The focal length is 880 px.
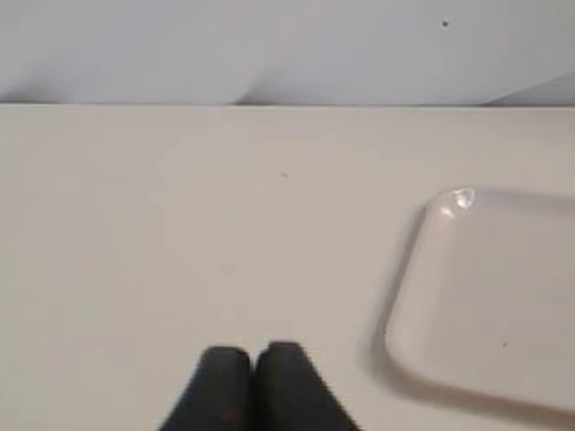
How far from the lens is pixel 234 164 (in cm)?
59.9

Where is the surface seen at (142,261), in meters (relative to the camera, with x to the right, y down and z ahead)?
(-0.083, 0.026, 0.501)

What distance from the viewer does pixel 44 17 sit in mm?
638

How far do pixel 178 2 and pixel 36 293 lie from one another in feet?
0.807

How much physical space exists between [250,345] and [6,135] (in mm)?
319

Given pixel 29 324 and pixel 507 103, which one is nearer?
pixel 29 324

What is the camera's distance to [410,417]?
388 millimetres

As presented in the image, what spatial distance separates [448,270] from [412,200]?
7.7 cm

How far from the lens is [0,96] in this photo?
68.6cm

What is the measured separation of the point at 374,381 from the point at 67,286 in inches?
7.15

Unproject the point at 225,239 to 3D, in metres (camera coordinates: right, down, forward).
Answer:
(-0.037, 0.014, 0.518)

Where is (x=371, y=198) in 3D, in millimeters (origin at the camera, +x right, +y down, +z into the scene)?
(52, -11, 551)

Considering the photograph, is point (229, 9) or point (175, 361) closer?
point (175, 361)

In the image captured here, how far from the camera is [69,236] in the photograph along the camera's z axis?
0.529m

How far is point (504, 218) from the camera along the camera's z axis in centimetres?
52.4

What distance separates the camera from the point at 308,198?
554 mm

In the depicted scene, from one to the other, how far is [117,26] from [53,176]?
0.124 metres

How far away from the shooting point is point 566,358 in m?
0.417

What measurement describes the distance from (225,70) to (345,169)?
0.131m

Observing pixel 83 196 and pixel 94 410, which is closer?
pixel 94 410

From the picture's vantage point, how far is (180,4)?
0.620 m
